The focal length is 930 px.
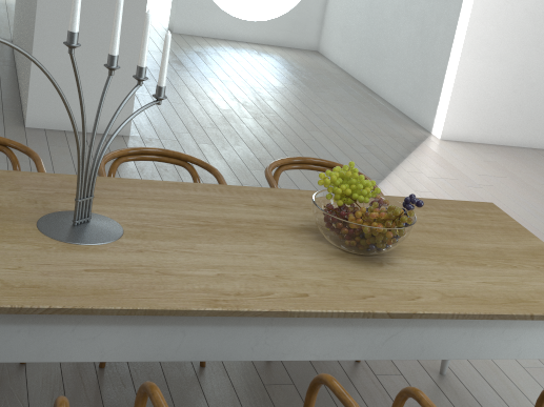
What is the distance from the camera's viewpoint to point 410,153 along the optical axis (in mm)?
7518

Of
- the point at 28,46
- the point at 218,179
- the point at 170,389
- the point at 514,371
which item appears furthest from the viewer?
the point at 28,46

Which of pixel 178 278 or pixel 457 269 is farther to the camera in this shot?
pixel 457 269

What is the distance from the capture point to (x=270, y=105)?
8.17 metres

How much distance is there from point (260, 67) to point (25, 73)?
3341 mm

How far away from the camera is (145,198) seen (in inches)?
130

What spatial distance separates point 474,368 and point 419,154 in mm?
3513

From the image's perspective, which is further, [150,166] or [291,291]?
[150,166]

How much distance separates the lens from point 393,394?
389cm

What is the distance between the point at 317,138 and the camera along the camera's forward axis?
24.4 ft

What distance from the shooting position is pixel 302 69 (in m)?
9.87

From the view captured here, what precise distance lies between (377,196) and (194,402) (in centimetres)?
109

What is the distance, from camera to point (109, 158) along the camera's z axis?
3.91 m

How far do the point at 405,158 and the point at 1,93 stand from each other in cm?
312

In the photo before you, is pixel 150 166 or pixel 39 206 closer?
pixel 39 206

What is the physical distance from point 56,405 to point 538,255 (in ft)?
6.38

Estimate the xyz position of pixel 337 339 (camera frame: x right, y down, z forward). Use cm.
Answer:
(20, 41, 280)

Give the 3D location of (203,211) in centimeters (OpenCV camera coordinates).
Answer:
(-24, 3, 327)

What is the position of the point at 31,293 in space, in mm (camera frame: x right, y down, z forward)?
(-633, 238, 2502)

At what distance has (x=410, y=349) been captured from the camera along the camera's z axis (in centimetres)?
289

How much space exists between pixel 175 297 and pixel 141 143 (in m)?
4.00

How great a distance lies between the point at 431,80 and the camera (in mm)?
8312

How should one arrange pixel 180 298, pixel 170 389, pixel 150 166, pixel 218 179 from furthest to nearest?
pixel 150 166
pixel 218 179
pixel 170 389
pixel 180 298
